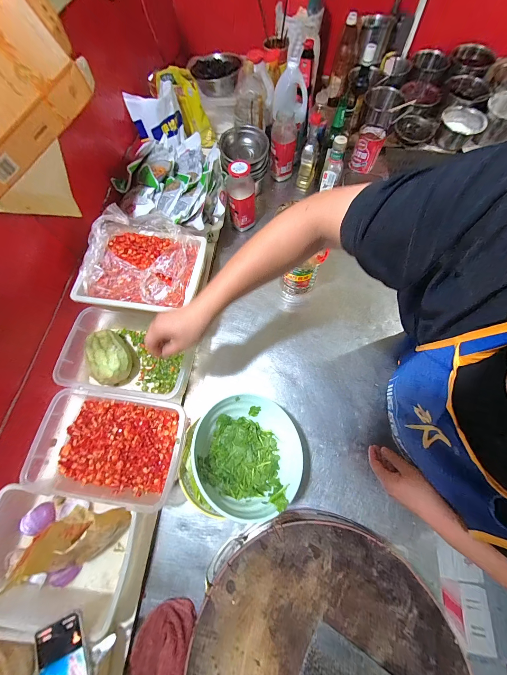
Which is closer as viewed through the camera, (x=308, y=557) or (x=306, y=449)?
(x=308, y=557)

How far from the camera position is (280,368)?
68.6 cm

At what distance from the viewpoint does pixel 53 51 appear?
1.319ft

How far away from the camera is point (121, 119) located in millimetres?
789

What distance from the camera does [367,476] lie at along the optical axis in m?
0.577

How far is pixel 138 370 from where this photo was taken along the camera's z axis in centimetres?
67.1

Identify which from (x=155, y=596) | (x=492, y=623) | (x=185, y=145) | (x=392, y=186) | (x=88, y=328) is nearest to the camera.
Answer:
(x=392, y=186)

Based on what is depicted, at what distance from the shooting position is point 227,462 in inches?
18.93

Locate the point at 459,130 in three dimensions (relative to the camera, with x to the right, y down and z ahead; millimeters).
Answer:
(826, -832, 969)

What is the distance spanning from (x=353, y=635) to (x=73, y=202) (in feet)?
3.456

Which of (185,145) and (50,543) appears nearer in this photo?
(50,543)

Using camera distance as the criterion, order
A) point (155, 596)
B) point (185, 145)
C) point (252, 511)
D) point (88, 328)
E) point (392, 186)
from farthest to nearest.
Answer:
point (185, 145) > point (88, 328) > point (155, 596) > point (252, 511) > point (392, 186)

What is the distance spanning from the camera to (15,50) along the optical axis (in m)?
0.365

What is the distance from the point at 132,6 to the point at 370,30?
0.893m

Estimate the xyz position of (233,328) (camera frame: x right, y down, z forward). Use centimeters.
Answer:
(-6.0, -2.9, 73.1)

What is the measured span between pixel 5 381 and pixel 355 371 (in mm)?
928

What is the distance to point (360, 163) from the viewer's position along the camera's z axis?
94.2 cm

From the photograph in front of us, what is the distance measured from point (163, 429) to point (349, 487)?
0.465m

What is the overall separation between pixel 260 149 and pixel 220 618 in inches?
47.98

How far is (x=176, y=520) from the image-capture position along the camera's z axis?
558 millimetres

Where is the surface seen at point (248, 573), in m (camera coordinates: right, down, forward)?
(-0.009, 0.443, 0.452)

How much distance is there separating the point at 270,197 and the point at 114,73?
62.0 cm

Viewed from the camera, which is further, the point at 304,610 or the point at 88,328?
the point at 88,328
